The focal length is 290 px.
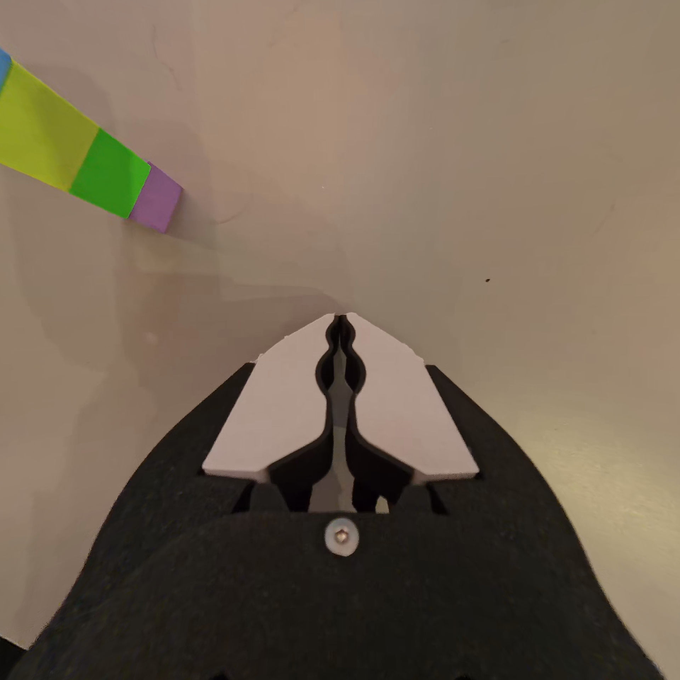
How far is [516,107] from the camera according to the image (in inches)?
5.31

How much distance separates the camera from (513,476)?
2.48 inches

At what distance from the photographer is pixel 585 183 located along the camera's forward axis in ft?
0.444

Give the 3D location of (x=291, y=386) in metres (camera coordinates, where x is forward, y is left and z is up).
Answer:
(0.086, 0.014, -0.014)

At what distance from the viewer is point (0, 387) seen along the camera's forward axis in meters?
0.158

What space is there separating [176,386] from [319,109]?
0.522ft

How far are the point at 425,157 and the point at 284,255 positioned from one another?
8.4 cm

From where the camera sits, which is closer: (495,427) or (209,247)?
(495,427)

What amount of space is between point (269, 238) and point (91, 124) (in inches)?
2.83

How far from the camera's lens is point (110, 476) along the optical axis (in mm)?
159

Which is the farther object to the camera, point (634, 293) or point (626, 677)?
point (634, 293)

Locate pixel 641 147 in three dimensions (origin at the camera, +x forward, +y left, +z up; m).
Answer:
(0.133, -0.141, 0.090)

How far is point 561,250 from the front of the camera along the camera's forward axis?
138 millimetres

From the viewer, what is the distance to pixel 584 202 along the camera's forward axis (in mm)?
136

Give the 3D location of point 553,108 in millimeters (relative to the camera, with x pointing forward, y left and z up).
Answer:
(134, -100, 109)

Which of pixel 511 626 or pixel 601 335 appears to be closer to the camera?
pixel 511 626

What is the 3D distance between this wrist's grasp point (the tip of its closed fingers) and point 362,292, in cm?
1.8

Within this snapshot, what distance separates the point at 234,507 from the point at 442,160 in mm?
162

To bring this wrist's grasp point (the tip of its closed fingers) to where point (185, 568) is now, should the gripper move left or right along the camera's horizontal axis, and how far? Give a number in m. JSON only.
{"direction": "left", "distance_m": 0.025}

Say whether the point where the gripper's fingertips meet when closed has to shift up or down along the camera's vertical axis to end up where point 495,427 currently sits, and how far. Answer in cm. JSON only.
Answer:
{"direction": "down", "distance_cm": 3.3}

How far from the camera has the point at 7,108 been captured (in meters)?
0.074

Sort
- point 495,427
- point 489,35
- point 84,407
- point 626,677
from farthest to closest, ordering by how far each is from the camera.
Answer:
point 84,407 > point 489,35 > point 495,427 > point 626,677

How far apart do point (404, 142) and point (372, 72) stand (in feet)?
0.119

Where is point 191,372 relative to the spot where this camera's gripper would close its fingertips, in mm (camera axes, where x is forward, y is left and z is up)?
(10, 80, -28)

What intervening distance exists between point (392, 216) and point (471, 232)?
4.0 centimetres

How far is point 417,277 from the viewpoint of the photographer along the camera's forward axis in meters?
0.143

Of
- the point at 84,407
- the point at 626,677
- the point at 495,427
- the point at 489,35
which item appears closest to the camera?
the point at 626,677
